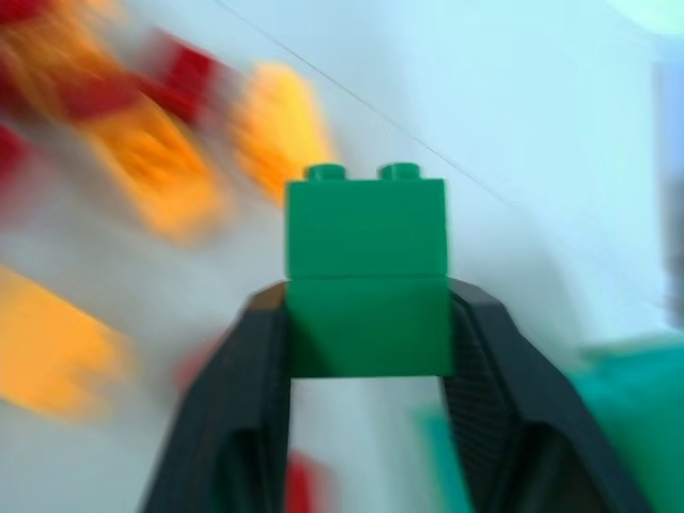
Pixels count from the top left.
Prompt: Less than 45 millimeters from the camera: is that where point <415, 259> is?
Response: No

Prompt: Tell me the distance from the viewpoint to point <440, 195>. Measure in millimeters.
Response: Roughly 87 millimeters from the viewpoint.

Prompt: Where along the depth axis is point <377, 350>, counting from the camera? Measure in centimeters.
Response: Somewhere near 8.2 centimeters.

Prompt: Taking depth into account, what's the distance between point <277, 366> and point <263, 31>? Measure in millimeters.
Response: ~227 millimeters

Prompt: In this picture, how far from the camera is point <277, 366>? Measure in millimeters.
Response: It's about 68 millimeters away.

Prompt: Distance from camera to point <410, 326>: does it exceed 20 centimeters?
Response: No

